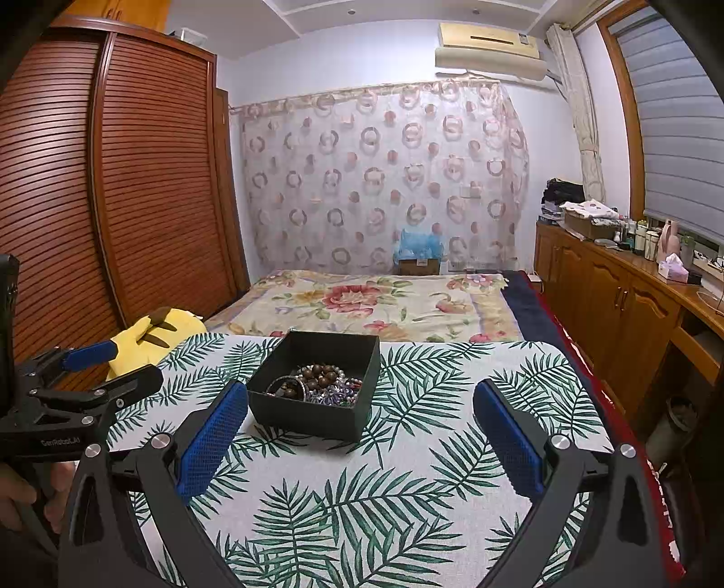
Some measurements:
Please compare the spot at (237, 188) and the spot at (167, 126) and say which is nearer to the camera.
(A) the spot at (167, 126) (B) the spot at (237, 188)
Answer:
A
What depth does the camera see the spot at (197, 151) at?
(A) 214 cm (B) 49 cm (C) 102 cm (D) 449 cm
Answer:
C
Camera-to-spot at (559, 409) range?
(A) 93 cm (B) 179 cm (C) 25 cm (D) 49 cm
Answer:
C
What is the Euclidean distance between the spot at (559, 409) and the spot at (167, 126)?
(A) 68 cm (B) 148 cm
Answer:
B
